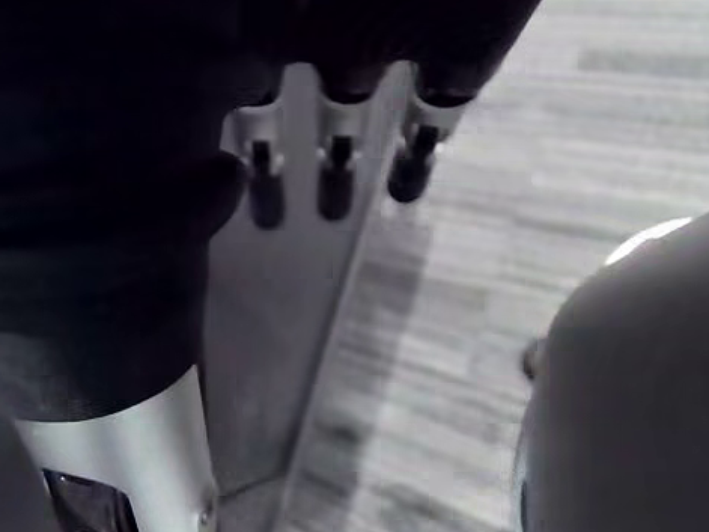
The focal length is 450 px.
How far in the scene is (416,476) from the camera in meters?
0.617

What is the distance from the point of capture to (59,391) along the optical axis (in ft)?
0.184

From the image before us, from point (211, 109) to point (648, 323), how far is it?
0.129m

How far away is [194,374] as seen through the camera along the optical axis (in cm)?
7.6

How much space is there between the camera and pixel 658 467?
0.111 metres

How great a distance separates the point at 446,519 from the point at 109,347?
0.645 meters

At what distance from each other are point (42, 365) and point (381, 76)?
0.234ft

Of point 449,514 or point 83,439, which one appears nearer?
point 83,439

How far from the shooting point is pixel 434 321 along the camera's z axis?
64.9 centimetres

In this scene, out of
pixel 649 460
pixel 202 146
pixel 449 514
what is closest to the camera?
pixel 202 146

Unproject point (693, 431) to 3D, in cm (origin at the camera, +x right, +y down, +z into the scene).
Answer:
(9.7, 4.8, 13.8)

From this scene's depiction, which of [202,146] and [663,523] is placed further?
[663,523]

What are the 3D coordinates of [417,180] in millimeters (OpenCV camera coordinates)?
(25, -35, 186)

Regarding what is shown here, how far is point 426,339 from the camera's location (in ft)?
2.121

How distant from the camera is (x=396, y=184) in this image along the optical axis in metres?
0.201

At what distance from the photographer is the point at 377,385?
0.645 m

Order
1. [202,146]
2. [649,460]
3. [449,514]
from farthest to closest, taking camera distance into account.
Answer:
[449,514] > [649,460] > [202,146]

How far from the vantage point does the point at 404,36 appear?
74mm

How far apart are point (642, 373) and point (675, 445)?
1.9cm

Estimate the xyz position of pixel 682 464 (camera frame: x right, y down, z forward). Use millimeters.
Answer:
(82, 50, 119)

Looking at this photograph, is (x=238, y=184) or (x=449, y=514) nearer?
(x=238, y=184)

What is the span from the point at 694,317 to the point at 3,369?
0.147 metres
